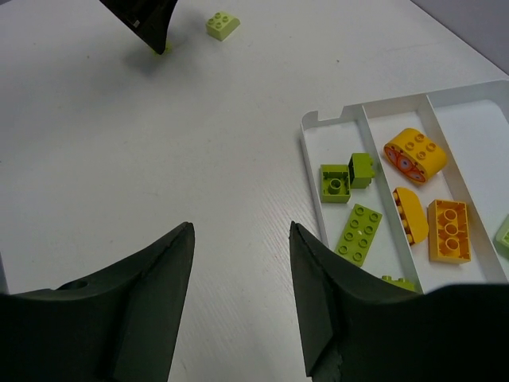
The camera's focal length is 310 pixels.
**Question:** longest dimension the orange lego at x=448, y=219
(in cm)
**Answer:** Approx. 6.7 centimeters.

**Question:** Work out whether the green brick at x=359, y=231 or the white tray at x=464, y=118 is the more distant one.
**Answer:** The white tray.

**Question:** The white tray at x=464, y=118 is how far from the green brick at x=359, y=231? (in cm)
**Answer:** Approx. 21.7 centimeters.

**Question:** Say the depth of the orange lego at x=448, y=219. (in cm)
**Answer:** Approx. 32.9 centimeters.

